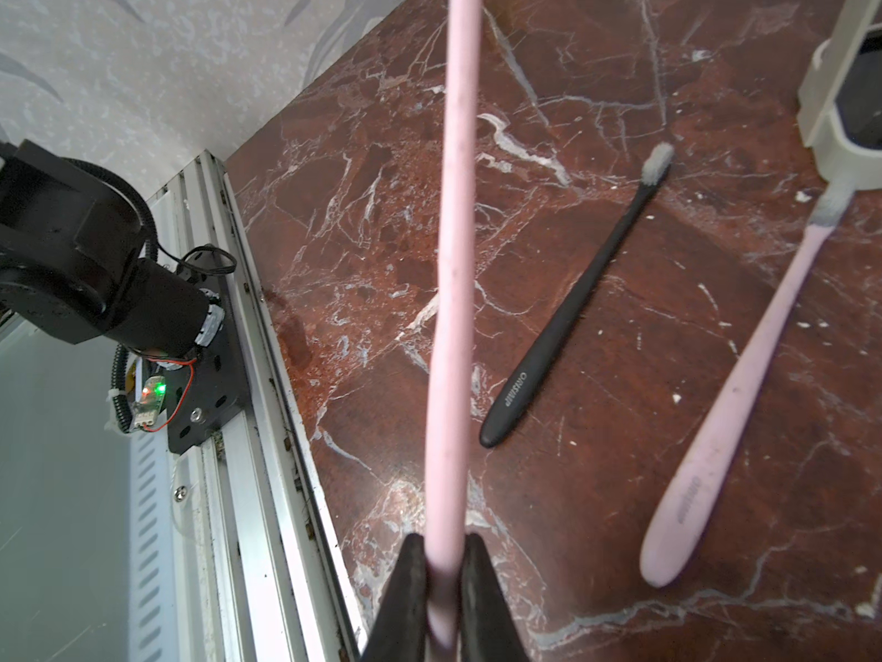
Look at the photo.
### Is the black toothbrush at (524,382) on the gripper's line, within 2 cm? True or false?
false

